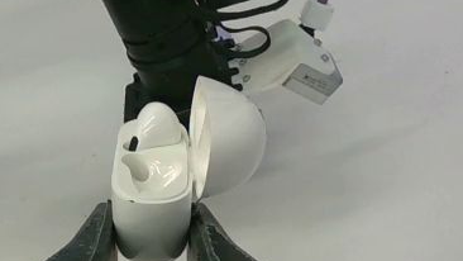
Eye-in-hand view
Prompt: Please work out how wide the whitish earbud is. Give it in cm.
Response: 1.3

